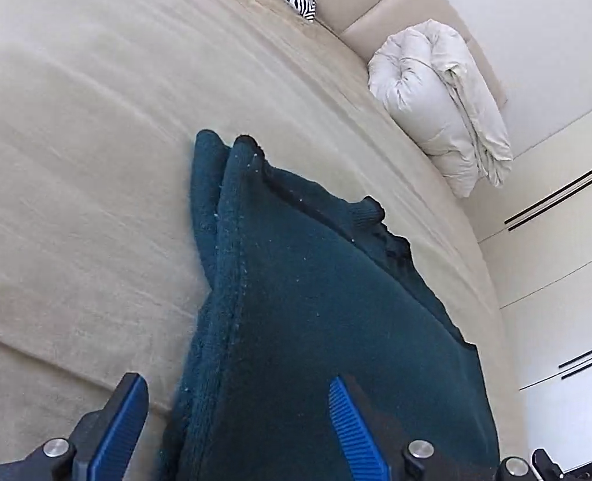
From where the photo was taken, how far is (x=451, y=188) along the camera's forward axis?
1.422 metres

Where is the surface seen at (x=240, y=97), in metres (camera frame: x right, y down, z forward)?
(-0.048, -0.135, 0.309)

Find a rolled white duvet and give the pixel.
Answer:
(439, 92)

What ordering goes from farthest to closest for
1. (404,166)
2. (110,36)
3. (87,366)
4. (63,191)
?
(404,166), (110,36), (63,191), (87,366)

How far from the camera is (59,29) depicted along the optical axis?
6.42 inches

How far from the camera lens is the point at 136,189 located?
0.508ft

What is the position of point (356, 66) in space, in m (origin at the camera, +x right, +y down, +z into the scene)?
(0.279, -0.741, 1.361)

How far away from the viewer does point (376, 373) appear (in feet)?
0.757

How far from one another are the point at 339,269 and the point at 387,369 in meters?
0.083

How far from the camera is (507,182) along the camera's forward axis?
85.47 inches

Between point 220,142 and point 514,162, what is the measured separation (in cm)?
263.1

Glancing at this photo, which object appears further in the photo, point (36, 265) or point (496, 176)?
point (496, 176)

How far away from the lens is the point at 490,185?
2.269 m

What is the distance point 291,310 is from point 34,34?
23.1cm

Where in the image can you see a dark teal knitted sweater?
(305,347)

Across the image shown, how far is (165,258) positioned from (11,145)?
0.289 ft

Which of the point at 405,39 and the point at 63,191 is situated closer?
the point at 63,191

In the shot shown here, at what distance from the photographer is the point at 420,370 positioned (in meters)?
0.287

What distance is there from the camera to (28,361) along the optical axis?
8.2 centimetres
